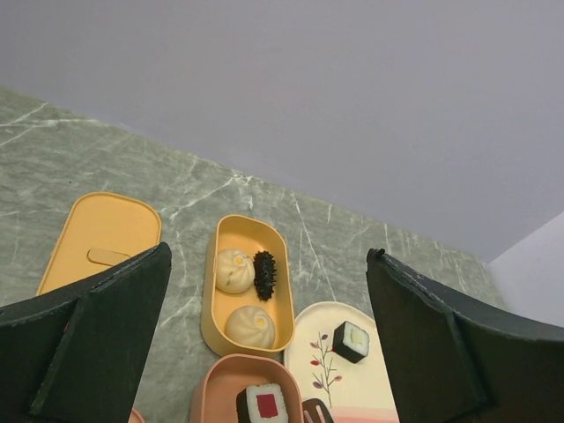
closer: pixel (364,173) or pixel (389,324):
Pixel (389,324)
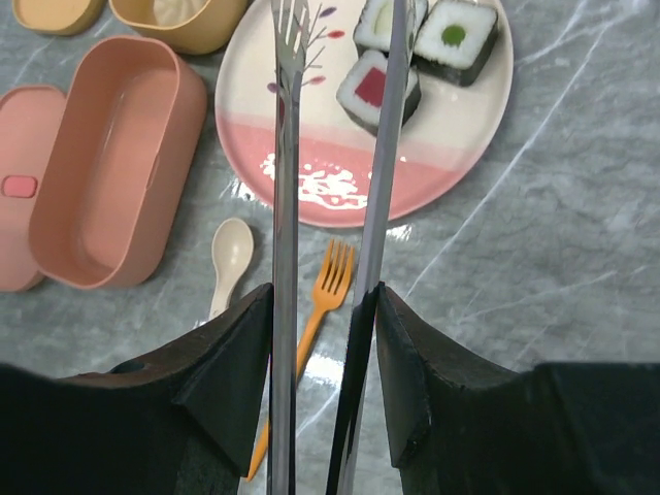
closer: pixel (583,435) or pixel (608,222):
Pixel (583,435)
